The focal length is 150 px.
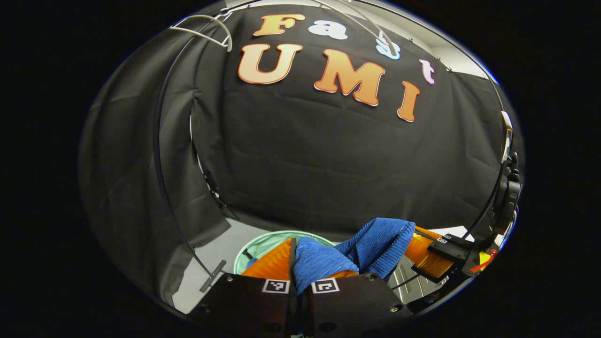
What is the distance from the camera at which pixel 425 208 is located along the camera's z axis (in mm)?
928

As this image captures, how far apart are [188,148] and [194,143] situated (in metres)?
0.053

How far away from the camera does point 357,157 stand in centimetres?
76.5

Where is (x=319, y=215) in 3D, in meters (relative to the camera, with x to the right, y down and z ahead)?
(0.131, 0.341, 0.983)

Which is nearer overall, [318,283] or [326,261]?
[318,283]

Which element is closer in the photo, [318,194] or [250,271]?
[250,271]

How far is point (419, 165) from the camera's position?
0.751 metres

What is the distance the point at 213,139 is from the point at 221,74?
0.447 m

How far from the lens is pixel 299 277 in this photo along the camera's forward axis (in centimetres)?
7.5

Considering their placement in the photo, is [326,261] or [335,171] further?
[335,171]

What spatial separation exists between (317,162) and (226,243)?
89.8 cm

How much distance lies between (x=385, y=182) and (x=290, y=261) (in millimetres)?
909

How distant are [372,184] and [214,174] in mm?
995

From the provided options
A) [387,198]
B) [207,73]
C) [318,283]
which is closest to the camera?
[318,283]

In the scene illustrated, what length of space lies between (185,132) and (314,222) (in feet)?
3.463

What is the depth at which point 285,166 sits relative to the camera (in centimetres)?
81.8

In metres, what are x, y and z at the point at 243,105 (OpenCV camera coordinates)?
(-0.290, -0.383, 0.665)

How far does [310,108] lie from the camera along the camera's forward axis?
66.0 centimetres

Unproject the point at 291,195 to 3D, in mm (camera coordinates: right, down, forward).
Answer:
(-53, 168, 910)

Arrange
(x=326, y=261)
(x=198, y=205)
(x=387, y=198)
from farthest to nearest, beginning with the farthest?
1. (x=387, y=198)
2. (x=198, y=205)
3. (x=326, y=261)

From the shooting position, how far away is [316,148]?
0.755 metres

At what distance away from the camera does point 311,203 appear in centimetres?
93.4

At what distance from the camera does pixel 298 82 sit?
1.965 feet
